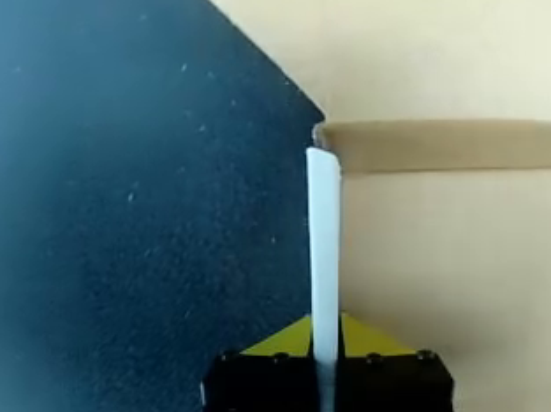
[request] Between the spot at x=220, y=208 and the spot at x=419, y=375, what's the distance (mm)? Just the number.
[reply] 82
[request] Between the spot at x=499, y=374 and the spot at x=347, y=166, what's the distance (mm)? Just the number.
[reply] 88
[request] Between the spot at x=349, y=11 and the spot at x=185, y=331, what's the distance (mm)? Just the number.
[reply] 126
[request] Which of the two, the spot at x=419, y=375 or the spot at x=261, y=294, is further from the camera?
[reply] spot at x=261, y=294
[request] Need depth of the spot at x=499, y=374 from the camera. Report lengths in mm. Just the number.
[reply] 99
